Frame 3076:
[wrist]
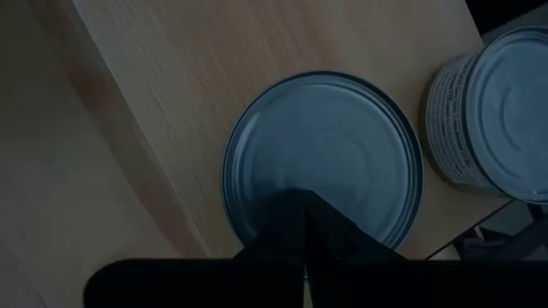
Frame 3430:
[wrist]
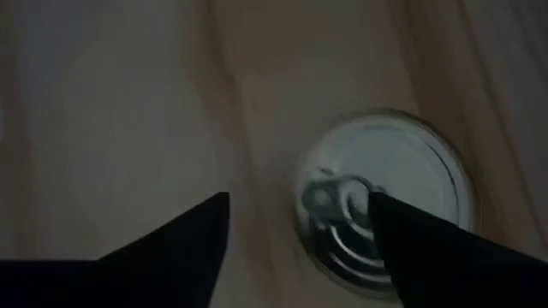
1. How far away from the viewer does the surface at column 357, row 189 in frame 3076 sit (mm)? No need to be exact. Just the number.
129
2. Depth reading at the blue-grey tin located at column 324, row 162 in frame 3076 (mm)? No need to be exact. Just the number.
127
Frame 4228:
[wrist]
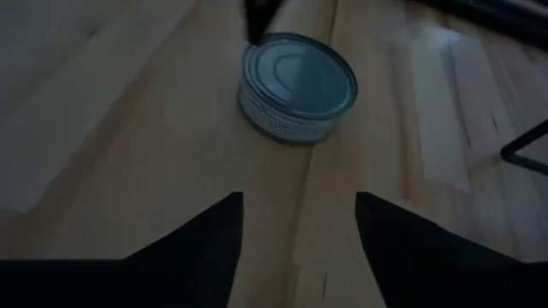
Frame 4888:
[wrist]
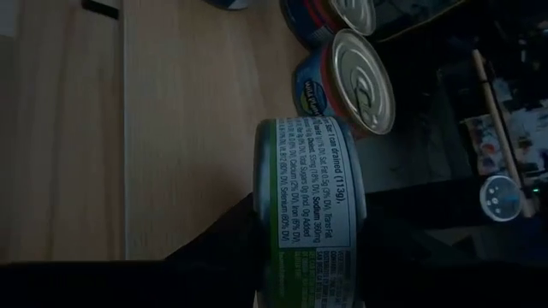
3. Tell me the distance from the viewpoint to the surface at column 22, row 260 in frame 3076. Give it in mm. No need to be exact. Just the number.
242
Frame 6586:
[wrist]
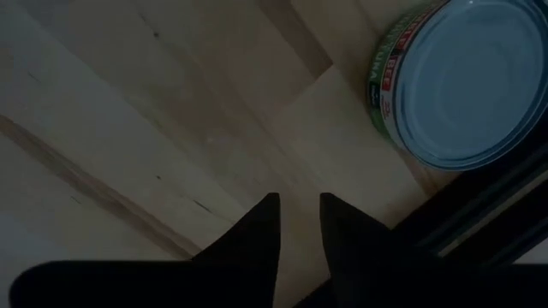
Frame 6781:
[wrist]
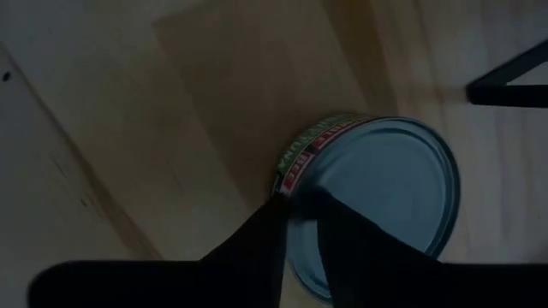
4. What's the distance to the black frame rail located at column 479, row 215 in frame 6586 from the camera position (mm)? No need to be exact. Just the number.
170
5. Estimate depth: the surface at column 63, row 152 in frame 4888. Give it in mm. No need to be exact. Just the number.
230
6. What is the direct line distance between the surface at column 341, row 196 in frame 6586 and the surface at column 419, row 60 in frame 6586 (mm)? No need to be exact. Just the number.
87
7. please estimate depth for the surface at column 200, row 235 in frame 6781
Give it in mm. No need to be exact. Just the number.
119
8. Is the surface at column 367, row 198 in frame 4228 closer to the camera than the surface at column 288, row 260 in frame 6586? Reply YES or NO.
YES
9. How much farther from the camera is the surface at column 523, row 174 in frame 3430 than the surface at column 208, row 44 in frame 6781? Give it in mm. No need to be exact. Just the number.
70
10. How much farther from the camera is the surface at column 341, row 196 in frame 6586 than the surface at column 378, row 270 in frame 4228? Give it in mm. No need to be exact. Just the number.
82
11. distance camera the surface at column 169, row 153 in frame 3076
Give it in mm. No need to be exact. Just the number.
128
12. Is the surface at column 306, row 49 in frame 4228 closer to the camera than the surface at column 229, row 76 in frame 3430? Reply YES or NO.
NO
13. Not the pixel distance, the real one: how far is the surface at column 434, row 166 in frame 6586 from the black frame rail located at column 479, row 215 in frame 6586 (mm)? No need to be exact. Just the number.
71
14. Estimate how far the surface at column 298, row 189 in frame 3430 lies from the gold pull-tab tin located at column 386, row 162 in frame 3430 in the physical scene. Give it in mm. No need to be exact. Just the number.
55
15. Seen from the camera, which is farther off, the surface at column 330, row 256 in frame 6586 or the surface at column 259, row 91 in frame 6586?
surface at column 259, row 91 in frame 6586
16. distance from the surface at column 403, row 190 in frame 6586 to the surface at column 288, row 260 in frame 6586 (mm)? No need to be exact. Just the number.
86
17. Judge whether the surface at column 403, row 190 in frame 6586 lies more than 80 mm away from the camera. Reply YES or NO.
YES
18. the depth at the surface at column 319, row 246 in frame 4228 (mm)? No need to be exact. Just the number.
167
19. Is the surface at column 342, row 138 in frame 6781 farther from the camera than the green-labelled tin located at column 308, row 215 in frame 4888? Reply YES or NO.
YES
